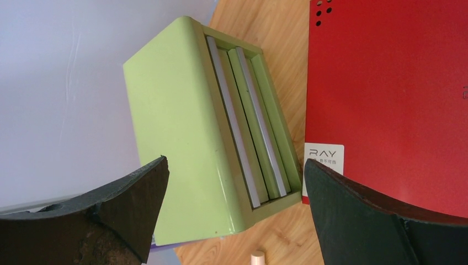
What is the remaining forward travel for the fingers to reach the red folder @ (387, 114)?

121 millimetres

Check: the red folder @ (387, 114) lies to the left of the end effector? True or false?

False

